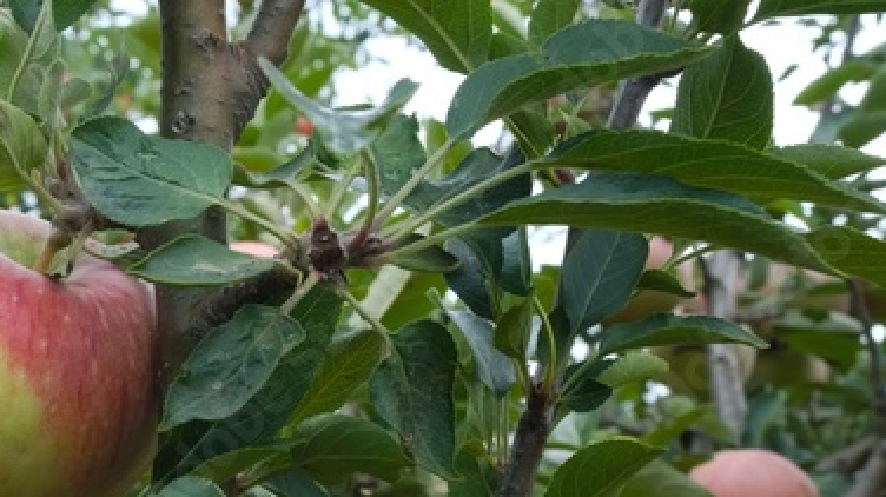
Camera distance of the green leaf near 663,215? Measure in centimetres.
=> 47.8 cm
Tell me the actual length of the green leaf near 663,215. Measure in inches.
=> 3.0 in
